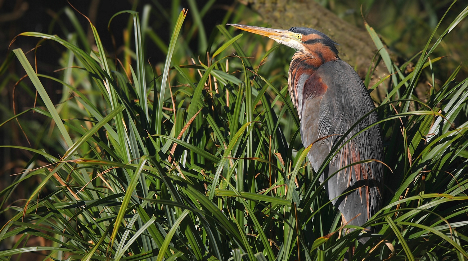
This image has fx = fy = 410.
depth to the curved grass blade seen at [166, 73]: 899mm.
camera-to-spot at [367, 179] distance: 871mm.
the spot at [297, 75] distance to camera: 1079mm.
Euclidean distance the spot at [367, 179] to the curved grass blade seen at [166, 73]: 494mm.
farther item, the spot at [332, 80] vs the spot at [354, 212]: The spot at [332, 80].
